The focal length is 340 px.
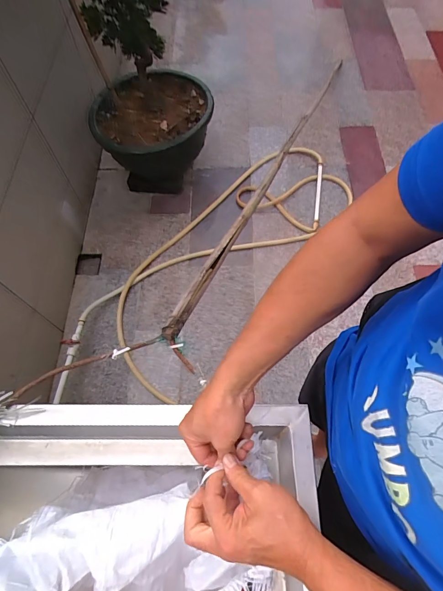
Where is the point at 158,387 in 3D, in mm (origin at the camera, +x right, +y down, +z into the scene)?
(-239, 346, 1295)

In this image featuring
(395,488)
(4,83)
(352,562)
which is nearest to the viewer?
(395,488)

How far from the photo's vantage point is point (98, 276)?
1.49 m

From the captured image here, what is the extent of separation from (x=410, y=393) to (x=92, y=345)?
1.29 m

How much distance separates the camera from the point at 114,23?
112.1 cm

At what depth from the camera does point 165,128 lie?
54.76 inches

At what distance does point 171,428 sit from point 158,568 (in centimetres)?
17.7

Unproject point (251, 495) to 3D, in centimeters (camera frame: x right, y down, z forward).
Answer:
(3.1, 21.0, 36.0)

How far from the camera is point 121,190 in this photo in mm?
1666

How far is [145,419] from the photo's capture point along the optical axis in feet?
1.67

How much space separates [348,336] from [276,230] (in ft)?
3.76

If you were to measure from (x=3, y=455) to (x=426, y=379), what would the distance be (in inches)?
22.03

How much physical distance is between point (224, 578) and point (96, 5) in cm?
144.9

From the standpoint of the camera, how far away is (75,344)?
4.013 feet

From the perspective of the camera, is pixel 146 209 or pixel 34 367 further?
pixel 146 209

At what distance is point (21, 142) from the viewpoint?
1.15 metres

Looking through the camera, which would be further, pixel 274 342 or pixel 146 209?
pixel 146 209

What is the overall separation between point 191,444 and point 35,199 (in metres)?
1.18

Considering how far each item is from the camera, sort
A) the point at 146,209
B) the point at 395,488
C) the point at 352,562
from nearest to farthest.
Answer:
1. the point at 395,488
2. the point at 352,562
3. the point at 146,209

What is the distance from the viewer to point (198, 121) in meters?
1.41

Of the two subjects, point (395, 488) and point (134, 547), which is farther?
point (134, 547)

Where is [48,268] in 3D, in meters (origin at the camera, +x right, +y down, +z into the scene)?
(-0.689, -0.108, 1.360)

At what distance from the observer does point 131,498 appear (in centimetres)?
53.9
